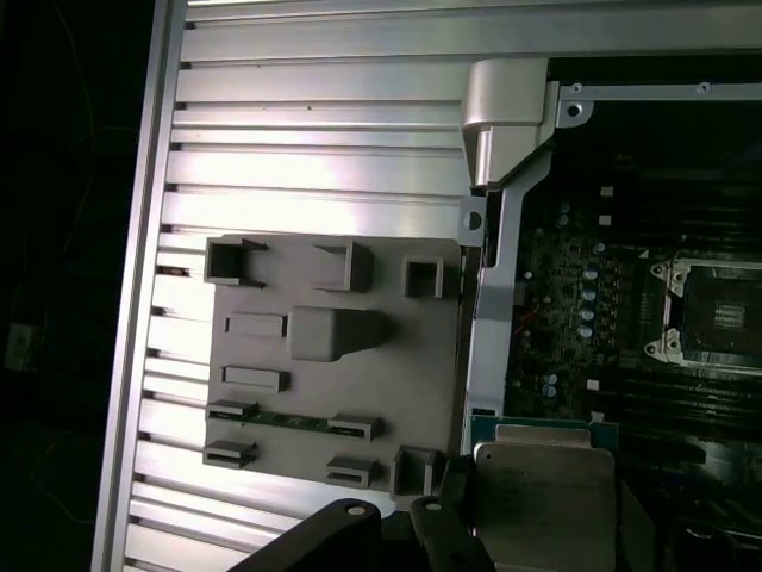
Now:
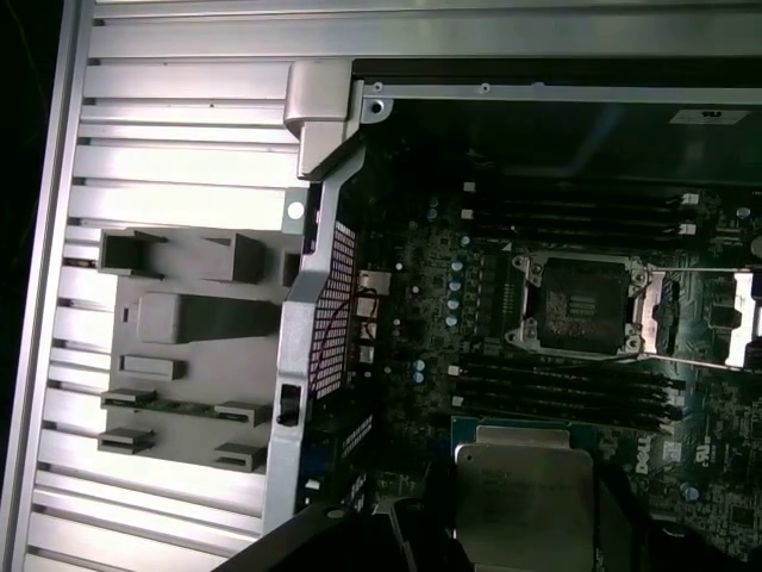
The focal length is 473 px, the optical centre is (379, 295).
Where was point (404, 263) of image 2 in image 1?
[532, 272]
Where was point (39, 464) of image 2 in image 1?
[136, 475]
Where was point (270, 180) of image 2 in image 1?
[381, 184]
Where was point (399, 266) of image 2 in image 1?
[529, 275]
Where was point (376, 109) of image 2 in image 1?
[573, 112]
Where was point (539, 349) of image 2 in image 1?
[682, 362]
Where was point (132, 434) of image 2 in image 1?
[237, 447]
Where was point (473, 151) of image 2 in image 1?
[621, 155]
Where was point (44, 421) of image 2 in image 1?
[139, 432]
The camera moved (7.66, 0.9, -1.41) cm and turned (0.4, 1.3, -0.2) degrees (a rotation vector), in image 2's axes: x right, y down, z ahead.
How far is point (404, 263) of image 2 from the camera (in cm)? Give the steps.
Same point in image 1: (532, 272)
Lens distortion: small
Without the rotation = (532, 272) rotated by (-0.4, -1.3, 0.2) degrees = (520, 276)
Shift in x = 520 − 404 = 116 px
Pixels from centre = 520 − 379 = 141 px
Depth = (focal length × move right − pixels from centre × move ahead) / shift = (473 × 7.66 − 141 × (-1.41)) / 116 = (3623.18 − (-198.81)) / 116 = 3821.99 / 116 = 32.9 cm
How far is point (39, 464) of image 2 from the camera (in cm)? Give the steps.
Same point in image 1: (136, 475)
Lens distortion: small
Without the rotation = (136, 475) rotated by (-0.4, -1.3, 0.2) degrees = (121, 480)
Shift in x = 121 − 39 = 82 px
Pixels from centre = 121 − 379 = -258 px
Depth = (focal length × move right − pixels from centre × move ahead) / shift = (473 × 7.66 − (-258) × (-1.41)) / 82 = (3623.18 − 363.78) / 82 = 3259.4 / 82 = 39.7 cm
